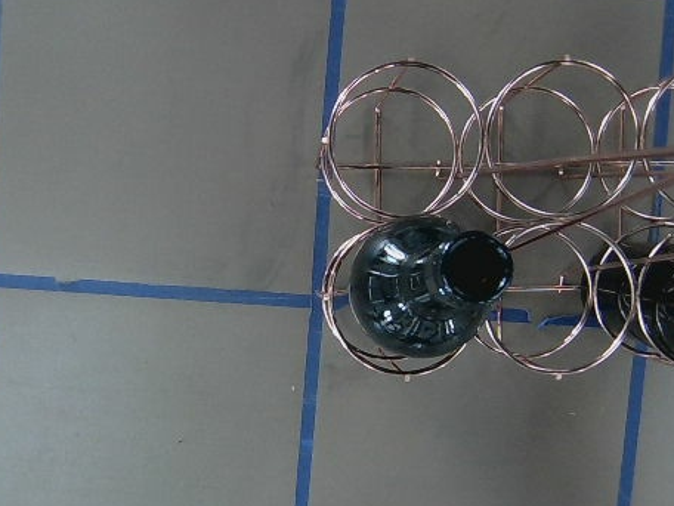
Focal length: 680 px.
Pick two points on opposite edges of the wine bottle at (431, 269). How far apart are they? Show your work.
Physical size ≈ 6.8 cm
Opposite edges: (403, 354), (448, 222)
Size in the image = √((448 − 403)² + (354 − 222)²) = 139 px
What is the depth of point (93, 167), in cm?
49.1
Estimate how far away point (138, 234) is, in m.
0.494
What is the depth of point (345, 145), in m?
0.491
